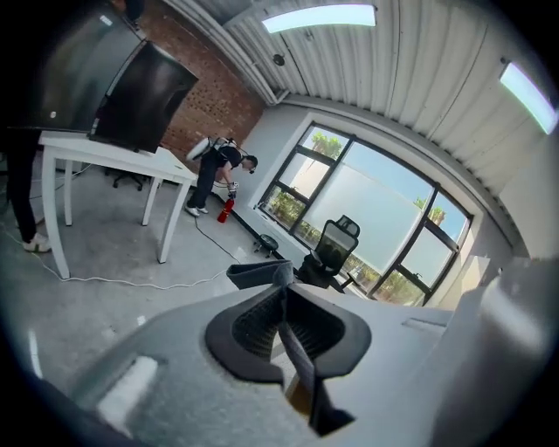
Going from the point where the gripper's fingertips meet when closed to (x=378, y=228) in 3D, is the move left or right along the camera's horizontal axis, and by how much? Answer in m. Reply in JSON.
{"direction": "right", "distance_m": 1.460}

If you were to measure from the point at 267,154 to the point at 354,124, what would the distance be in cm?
155.7

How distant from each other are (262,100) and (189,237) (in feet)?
9.419

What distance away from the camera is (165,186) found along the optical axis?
1767mm

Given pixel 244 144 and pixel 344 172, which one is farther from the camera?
pixel 244 144

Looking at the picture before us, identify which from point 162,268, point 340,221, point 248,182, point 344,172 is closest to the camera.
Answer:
point 162,268

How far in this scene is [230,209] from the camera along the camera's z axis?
1940 millimetres

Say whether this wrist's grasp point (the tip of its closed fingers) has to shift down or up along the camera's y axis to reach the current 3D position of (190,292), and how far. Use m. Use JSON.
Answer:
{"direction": "down", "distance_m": 0.489}

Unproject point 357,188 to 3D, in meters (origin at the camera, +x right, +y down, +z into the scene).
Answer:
(1.219, -0.499, 1.892)

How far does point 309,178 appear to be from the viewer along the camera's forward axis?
2.220m

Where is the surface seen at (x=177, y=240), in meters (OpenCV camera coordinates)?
(-1.030, 0.211, 1.110)

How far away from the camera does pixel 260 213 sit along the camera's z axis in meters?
2.315

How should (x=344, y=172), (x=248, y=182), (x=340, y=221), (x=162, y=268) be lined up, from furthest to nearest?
1. (x=248, y=182)
2. (x=344, y=172)
3. (x=340, y=221)
4. (x=162, y=268)

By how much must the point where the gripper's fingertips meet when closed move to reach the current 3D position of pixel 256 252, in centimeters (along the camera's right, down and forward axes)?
(-35.6, 41.9, 170.2)

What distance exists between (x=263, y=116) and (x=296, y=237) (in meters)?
2.629

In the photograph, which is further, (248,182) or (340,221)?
(248,182)

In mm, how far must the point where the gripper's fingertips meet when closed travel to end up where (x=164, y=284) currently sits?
1095

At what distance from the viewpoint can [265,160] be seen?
2.268m

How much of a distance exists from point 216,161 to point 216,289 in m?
1.505

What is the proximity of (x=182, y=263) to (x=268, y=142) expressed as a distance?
2352 mm

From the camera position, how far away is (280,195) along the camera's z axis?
244.4cm

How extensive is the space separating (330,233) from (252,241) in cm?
118.5

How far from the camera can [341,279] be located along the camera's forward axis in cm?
172.7

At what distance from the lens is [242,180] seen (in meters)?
2.451

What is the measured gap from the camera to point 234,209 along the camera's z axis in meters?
2.455

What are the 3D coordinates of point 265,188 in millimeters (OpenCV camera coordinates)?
(-282, -591, 2422)

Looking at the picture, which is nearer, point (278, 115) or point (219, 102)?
point (219, 102)
